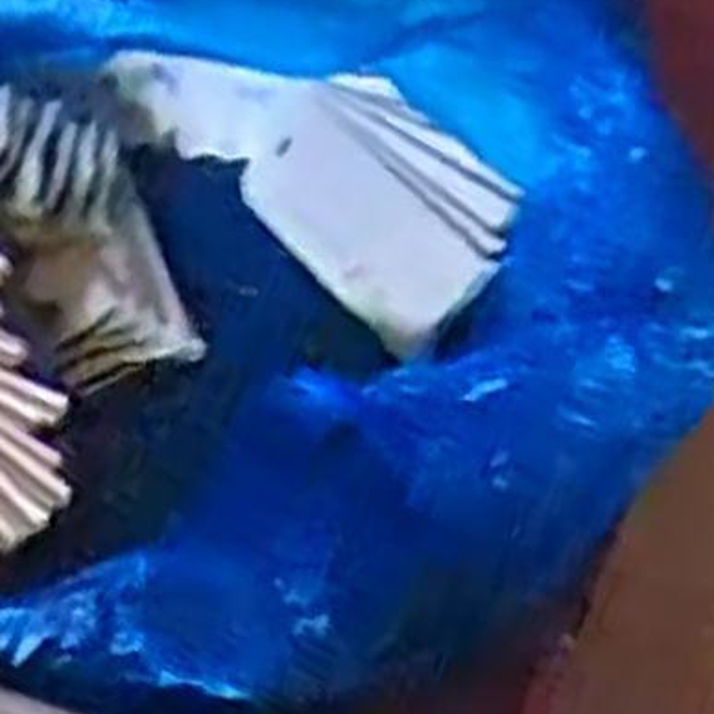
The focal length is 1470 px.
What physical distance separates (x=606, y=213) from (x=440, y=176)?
84 millimetres

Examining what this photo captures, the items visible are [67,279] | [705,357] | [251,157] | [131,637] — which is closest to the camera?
[131,637]

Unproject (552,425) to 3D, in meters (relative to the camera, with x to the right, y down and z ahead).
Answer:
(0.067, 0.024, 0.507)

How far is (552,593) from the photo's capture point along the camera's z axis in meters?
0.504

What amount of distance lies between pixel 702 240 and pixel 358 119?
155mm

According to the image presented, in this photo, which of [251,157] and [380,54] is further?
[251,157]

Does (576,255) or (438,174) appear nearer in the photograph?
(576,255)

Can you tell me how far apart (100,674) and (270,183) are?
25.1cm

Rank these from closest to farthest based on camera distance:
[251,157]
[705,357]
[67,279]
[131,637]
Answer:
[131,637], [705,357], [67,279], [251,157]

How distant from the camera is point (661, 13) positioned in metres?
0.501

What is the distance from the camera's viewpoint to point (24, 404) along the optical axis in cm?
50.8

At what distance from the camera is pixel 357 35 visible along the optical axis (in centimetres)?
53.9

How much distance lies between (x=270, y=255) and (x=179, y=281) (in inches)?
1.64

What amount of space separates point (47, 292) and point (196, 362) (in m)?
0.063

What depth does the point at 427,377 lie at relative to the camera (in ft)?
1.752

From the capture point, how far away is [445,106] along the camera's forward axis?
0.537m

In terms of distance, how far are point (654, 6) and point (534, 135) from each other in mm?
57

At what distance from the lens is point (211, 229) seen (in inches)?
24.00

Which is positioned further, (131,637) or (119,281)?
(119,281)

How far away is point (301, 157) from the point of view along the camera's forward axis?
613mm

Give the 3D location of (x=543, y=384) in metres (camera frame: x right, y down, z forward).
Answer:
(0.065, 0.010, 0.517)

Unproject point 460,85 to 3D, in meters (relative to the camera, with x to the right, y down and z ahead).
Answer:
(0.036, -0.094, 0.525)

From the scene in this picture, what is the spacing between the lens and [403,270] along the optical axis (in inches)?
23.05
